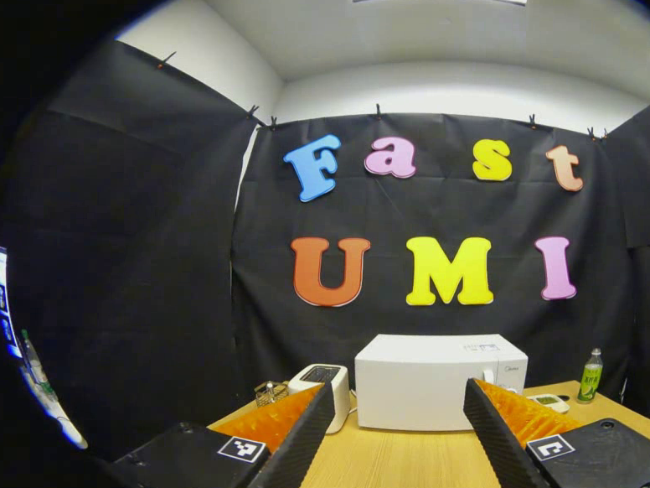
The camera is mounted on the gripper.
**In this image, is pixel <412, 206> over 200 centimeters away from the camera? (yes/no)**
No.

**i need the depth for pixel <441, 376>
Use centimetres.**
47 centimeters.

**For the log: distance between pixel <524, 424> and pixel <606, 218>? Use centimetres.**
129 centimeters.

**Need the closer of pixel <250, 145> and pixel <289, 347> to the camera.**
Pixel <289, 347>.

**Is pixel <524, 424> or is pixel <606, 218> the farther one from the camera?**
Pixel <606, 218>.

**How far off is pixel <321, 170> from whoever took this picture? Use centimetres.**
114 centimeters.

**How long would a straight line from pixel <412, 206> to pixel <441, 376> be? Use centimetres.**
74 centimeters.

